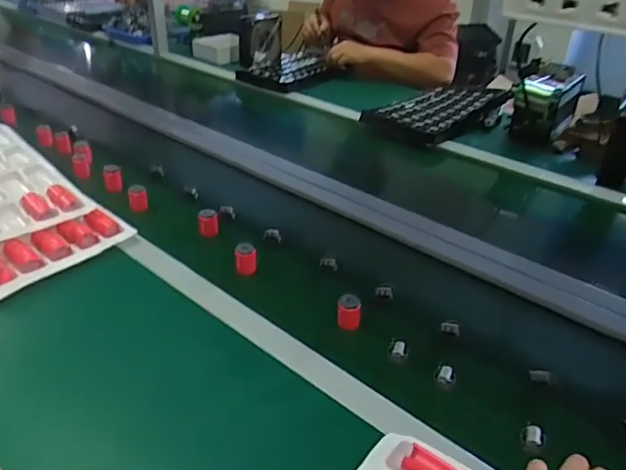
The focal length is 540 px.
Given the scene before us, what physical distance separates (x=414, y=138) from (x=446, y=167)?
183mm

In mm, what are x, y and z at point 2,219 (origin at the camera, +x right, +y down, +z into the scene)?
(-487, -24, 853)

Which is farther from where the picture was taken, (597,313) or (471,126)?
(471,126)

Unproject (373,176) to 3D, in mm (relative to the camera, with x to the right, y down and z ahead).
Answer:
(224, -215, 2007)

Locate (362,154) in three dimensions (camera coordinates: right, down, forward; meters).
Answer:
(0.186, -0.299, 2.027)

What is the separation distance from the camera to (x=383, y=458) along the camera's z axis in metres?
0.544

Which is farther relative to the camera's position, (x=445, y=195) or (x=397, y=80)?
(x=397, y=80)

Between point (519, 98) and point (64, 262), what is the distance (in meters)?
0.976

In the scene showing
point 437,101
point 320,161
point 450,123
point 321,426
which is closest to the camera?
point 321,426

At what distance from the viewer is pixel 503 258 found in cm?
103.9

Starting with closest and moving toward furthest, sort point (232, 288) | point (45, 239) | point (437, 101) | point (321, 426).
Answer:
point (321, 426) → point (45, 239) → point (232, 288) → point (437, 101)

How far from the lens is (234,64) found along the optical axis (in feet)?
5.728

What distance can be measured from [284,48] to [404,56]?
416 millimetres

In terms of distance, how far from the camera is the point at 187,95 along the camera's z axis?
205.2cm

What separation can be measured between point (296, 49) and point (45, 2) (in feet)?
4.018

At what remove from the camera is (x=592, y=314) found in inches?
34.64

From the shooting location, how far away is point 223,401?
72.7cm

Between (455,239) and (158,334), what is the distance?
0.649 meters

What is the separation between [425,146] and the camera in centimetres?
126.0

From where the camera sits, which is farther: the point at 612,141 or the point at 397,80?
the point at 397,80

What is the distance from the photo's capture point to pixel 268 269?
3.001 ft

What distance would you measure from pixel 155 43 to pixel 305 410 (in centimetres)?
157.2

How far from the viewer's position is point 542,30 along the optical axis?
2516mm
